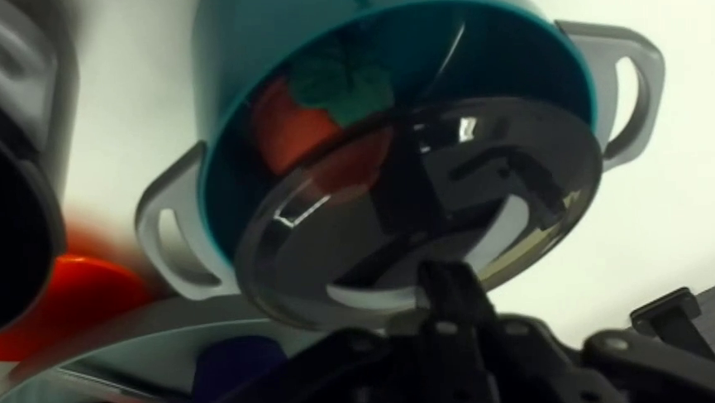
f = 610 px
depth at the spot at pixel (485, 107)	14.5 cm.
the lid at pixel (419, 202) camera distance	16.2 cm.
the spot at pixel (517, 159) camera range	16.0 cm.
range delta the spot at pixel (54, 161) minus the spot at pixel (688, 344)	-27.7 cm.
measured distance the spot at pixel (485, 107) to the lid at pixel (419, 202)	3.1 cm.
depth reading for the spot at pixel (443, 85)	23.9 cm.
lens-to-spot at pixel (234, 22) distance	16.4 cm.
